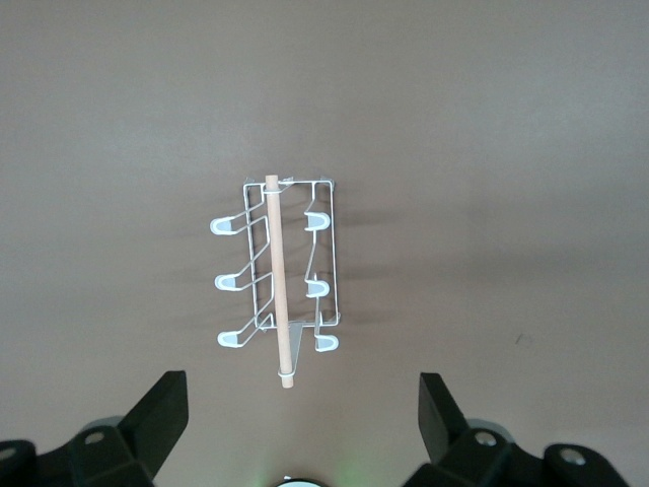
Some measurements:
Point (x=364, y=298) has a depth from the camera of 62.6 cm.
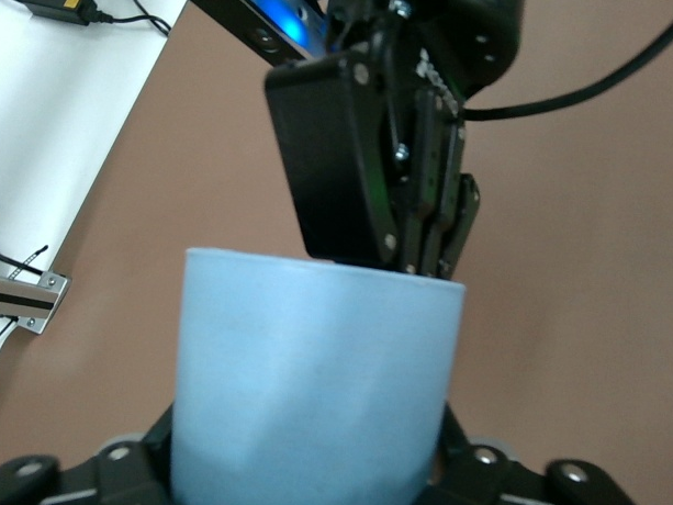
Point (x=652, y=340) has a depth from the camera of 44.3 cm.
